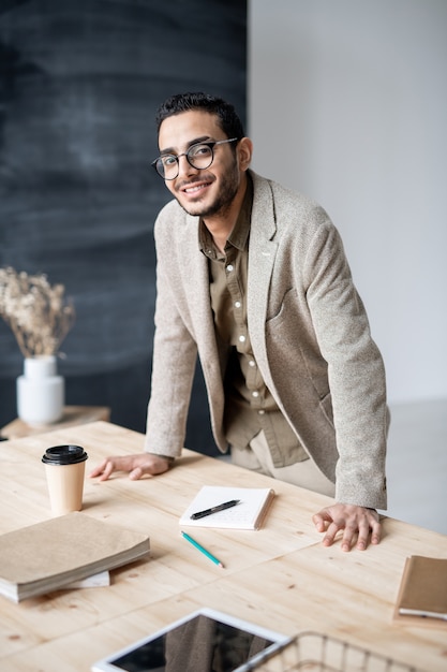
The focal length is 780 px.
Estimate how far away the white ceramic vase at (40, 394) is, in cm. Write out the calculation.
Edge pixels: (40, 356), (40, 425)
Actual size parallel to the image plane: about 31.7 cm
Apparent size = 425 - 356 = 69 px
Distance = focal length * actual size / apparent size = 780 * 31.7 / 69 = 358.3 cm
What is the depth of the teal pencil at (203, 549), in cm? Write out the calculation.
Edge pixels: (181, 532), (223, 567)
Actual size parallel to the image plane: about 9.4 cm
Apparent size = sqrt((223 - 181)^2 + (567 - 532)^2) = 55 px
Distance = focal length * actual size / apparent size = 780 * 9.4 / 55 = 133.3 cm
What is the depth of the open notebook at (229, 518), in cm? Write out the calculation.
Edge pixels: (179, 524), (273, 491)
Actual size parallel to the image plane: about 19.5 cm
Apparent size = sqrt((273 - 179)^2 + (524 - 491)^2) = 100 px
Distance = focal length * actual size / apparent size = 780 * 19.5 / 100 = 152.1 cm
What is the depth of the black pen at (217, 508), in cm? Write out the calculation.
Edge pixels: (190, 518), (239, 501)
Actual size parallel to the image plane: about 10.2 cm
Apparent size = sqrt((239 - 190)^2 + (518 - 501)^2) = 52 px
Distance = focal length * actual size / apparent size = 780 * 10.2 / 52 = 153.0 cm
